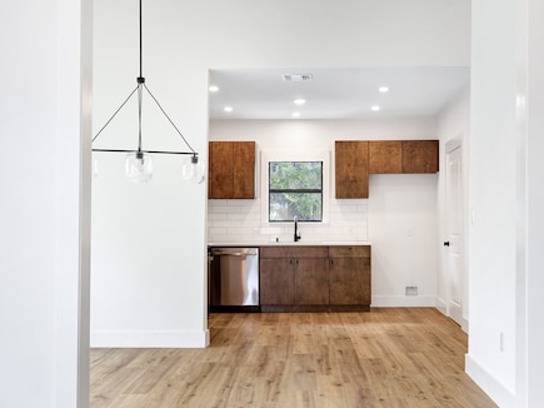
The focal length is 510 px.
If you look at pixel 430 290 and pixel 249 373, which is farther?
pixel 430 290

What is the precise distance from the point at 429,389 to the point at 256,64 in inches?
118

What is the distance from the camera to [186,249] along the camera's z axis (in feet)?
14.7

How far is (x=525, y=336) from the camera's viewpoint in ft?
6.80

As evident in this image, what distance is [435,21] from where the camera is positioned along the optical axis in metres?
4.45

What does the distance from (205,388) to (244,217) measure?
12.7ft

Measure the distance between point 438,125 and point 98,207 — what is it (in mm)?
4358

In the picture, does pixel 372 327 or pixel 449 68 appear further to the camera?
pixel 372 327

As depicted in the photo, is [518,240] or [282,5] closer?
[518,240]

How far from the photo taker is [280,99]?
580 cm

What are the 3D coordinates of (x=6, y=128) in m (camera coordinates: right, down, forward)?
(-1.12, -0.32, 2.26)

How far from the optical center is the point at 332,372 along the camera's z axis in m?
3.64

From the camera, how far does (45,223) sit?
2.24 m

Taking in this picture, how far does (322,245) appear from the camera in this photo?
20.9 feet

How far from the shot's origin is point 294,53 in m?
4.53

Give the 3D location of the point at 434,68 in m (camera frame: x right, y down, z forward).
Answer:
(1.45, -1.21, 4.50)

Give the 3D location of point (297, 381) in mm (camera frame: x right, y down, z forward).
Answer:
(172, 1197, 3435)

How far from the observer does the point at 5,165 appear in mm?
2255

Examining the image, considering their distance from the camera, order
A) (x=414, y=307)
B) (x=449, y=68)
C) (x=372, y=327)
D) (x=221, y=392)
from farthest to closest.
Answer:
(x=414, y=307) > (x=372, y=327) > (x=449, y=68) > (x=221, y=392)

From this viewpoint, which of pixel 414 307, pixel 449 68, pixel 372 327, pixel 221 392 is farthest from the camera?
pixel 414 307

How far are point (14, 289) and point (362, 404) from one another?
6.36 ft

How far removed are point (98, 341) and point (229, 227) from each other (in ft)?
9.34

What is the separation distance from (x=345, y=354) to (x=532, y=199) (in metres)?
2.48
